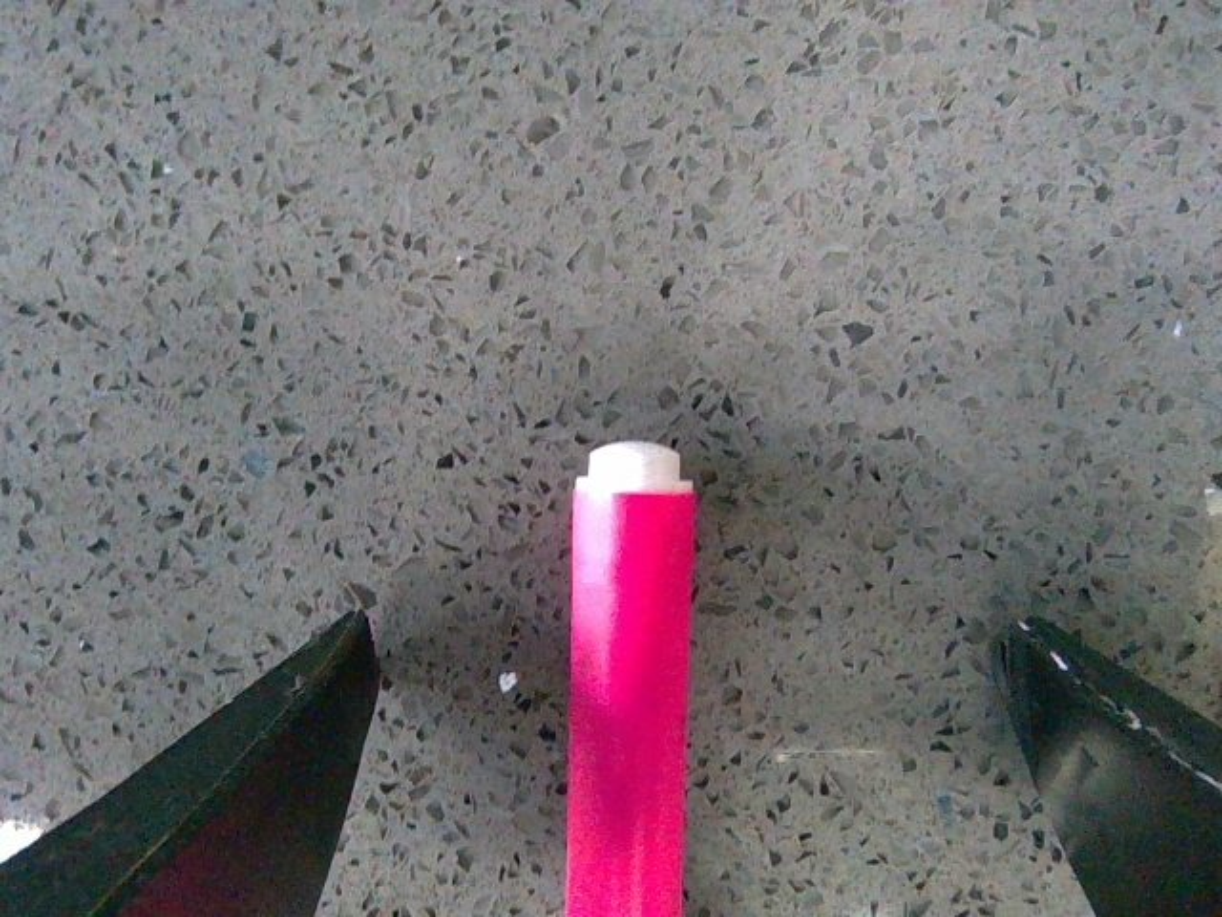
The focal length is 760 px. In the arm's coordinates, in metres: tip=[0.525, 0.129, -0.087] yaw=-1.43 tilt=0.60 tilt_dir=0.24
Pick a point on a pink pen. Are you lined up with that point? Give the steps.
Pink pen: pixel (634, 511)
Where the gripper would land if lowered straight down: (672, 638)
Offset right in the picture ≈ -0.005 m
Offset up in the picture ≈ 0.017 m
Picture right, in the arm's axes = (cos(yaw), sin(yaw)) = (cos(-1.43), sin(-1.43)) = (0.140, -0.990)
Picture up, in the arm's axes = (-sin(yaw), cos(yaw)) = (0.990, 0.140)
Move = offset right × picture right + offset up × picture up = -0.005 × (0.140, -0.990) + 0.017 × (0.990, 0.140) = (0.016, 0.007) m
Target = tip + move = (0.525, 0.129) + (0.016, 0.007) = (0.541, 0.136) m
Distance to move = √(0.016² + 0.007²) = 0.017 m
Lined up (within 0.02 m)? 0.017 < 0.02, so yes
